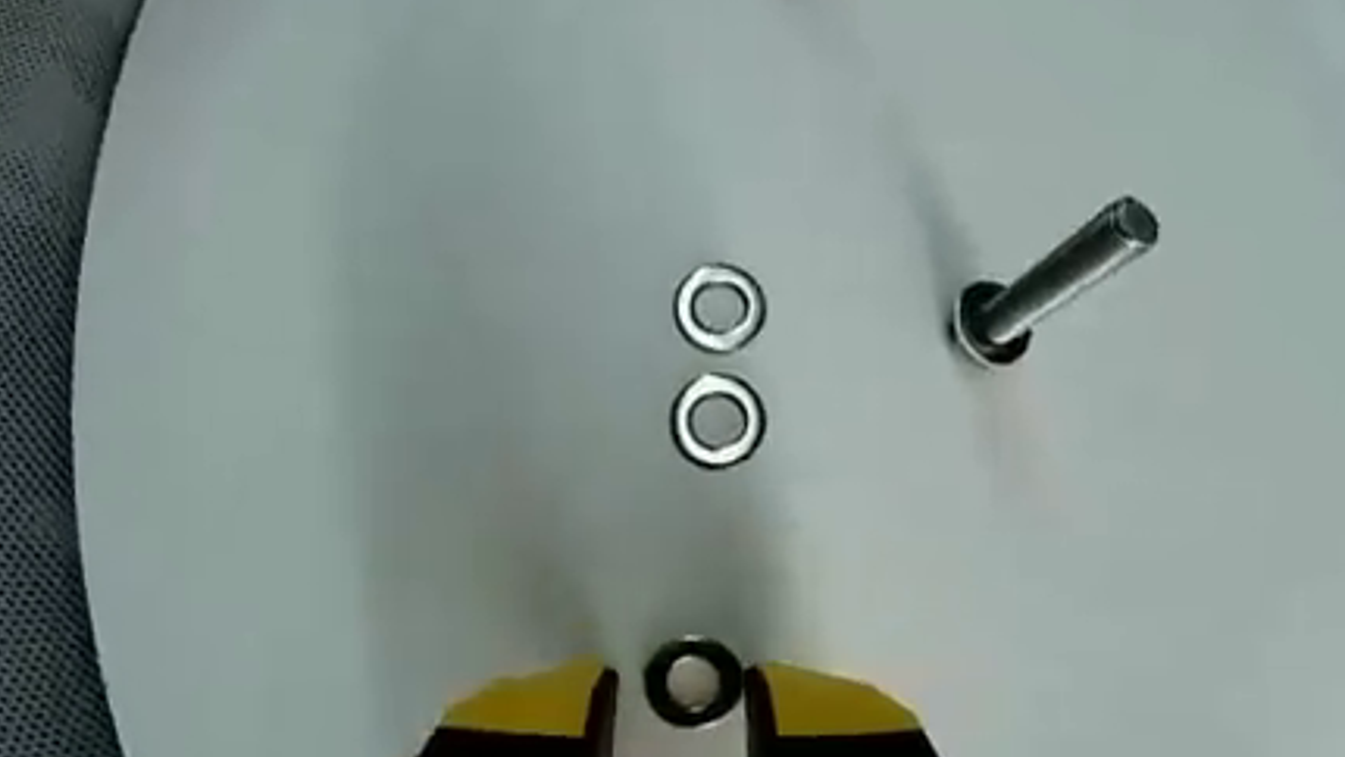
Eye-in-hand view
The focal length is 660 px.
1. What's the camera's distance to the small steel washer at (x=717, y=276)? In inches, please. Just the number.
5.7
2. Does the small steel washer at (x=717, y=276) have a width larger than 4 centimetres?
no
